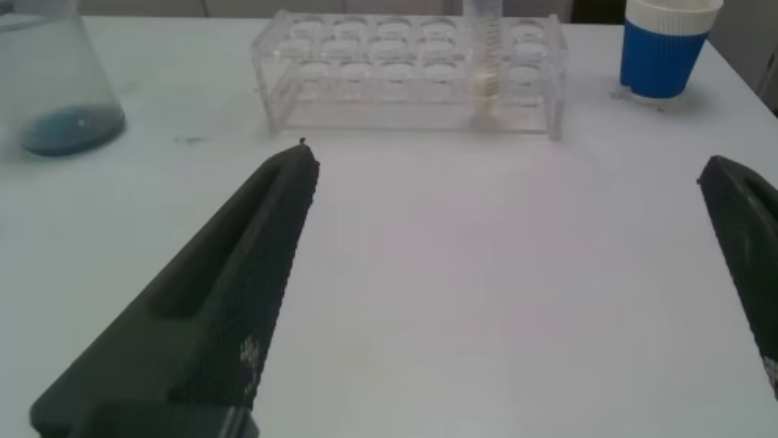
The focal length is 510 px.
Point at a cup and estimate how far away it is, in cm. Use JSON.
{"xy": [674, 7], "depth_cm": 43.4}
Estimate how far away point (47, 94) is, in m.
0.360
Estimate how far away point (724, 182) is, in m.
0.111
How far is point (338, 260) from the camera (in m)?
0.311
